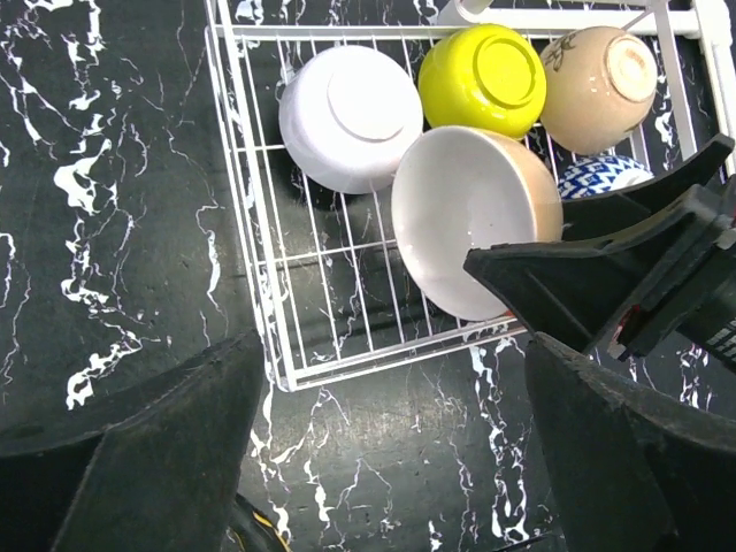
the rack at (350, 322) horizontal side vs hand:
left
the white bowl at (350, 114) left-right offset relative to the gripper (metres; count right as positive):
-0.032
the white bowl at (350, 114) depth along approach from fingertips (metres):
0.222
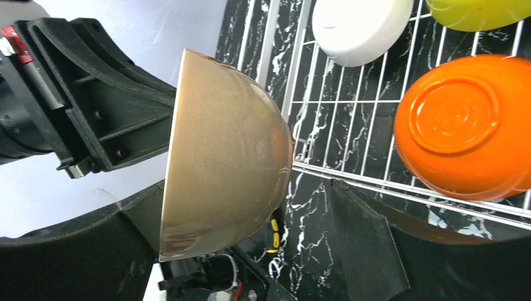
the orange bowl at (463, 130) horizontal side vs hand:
right
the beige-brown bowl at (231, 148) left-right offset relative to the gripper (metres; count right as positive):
-0.007
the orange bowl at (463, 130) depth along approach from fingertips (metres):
0.044
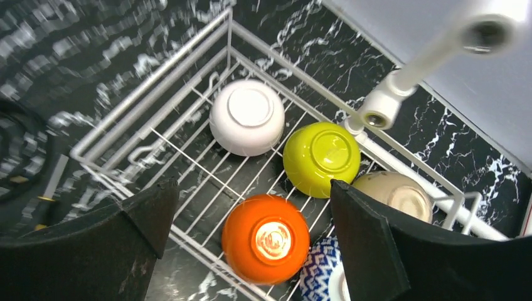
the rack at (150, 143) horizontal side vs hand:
left
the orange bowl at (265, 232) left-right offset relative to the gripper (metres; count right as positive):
0.007
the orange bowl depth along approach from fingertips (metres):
0.049
